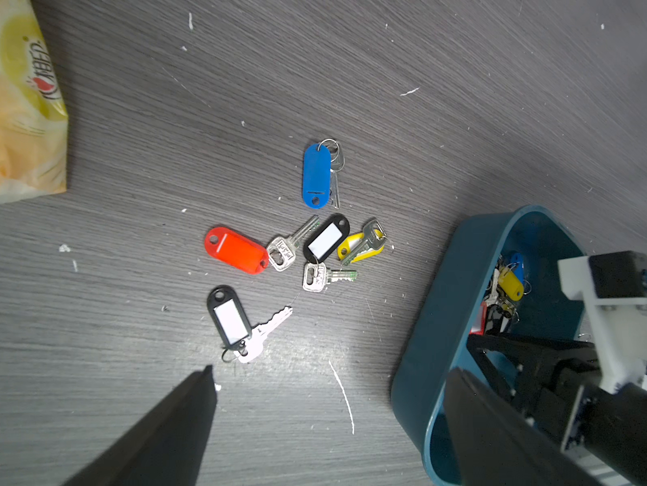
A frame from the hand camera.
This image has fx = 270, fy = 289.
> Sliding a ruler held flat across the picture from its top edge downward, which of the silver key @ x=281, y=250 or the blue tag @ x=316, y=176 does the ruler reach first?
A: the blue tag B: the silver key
A
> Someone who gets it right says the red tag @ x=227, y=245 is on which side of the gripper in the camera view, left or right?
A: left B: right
A
